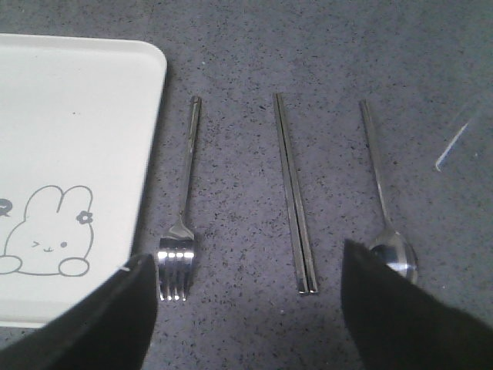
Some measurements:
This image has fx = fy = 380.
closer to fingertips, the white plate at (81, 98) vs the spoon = The spoon.
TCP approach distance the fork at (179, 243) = 14.3 cm.
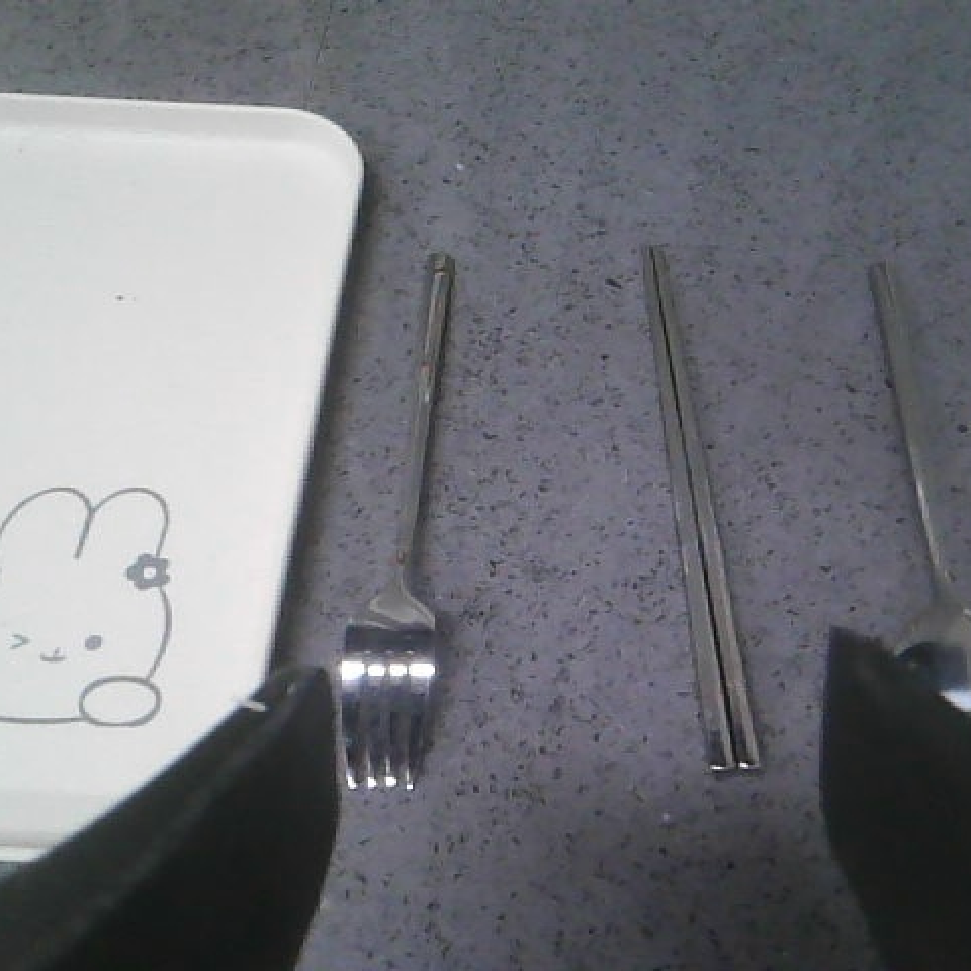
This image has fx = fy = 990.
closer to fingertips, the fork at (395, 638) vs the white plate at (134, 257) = The fork.
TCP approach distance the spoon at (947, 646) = 14.6 cm.
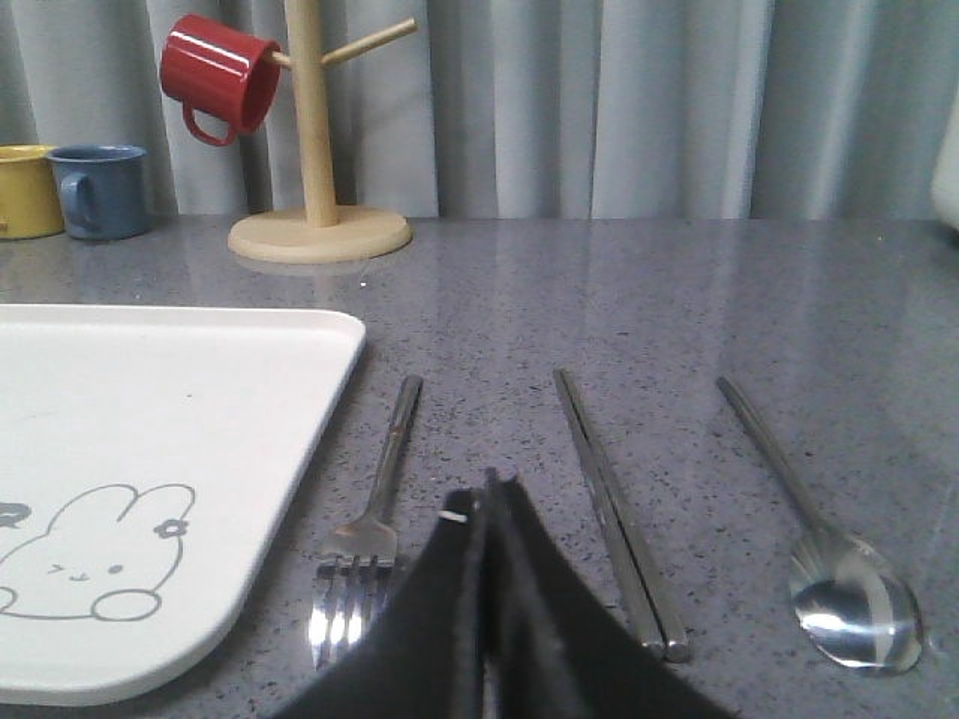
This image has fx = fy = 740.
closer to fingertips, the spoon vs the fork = The fork.
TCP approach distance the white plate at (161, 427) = 19.9 cm.
